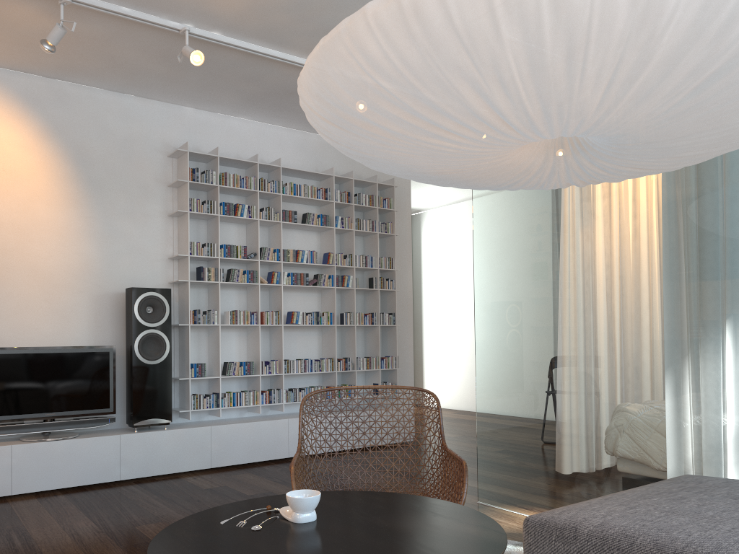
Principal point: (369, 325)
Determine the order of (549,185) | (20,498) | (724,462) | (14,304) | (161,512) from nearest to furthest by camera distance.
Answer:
(549,185), (724,462), (161,512), (20,498), (14,304)

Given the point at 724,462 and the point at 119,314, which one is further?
the point at 119,314

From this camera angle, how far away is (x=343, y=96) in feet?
5.12

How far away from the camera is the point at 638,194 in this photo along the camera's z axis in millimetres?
2864

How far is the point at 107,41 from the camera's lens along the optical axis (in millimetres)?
3900

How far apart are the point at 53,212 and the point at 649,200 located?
3.78m

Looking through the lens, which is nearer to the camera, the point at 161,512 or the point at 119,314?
the point at 161,512

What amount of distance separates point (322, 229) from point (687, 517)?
14.0ft

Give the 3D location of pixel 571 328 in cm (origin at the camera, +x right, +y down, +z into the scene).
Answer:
(100, 2, 315)

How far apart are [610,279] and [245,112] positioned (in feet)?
11.1

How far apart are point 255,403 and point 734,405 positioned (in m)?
3.45

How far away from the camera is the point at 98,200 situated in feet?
15.1

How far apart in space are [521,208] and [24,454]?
10.9ft

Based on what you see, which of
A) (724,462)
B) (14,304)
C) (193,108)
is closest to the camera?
(724,462)

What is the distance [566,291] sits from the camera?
3170 millimetres

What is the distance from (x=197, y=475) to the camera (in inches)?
179

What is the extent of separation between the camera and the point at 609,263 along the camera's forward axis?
117 inches

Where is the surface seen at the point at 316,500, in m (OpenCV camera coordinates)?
(-0.14, 0.45, 1.64)

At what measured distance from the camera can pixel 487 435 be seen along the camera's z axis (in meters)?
3.60

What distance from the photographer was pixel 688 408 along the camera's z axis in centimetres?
268

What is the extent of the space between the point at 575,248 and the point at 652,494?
143cm

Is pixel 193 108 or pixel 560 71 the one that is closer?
pixel 560 71

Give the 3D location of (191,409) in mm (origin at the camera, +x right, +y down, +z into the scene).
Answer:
(-1322, 628, 4744)
